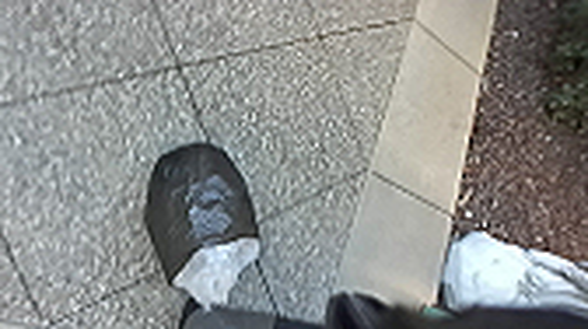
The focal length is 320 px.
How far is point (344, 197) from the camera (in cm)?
122.0
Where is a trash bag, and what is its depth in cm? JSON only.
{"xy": [204, 229], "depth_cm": 72.8}
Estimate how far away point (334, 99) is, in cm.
123.4
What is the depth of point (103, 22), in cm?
92.0
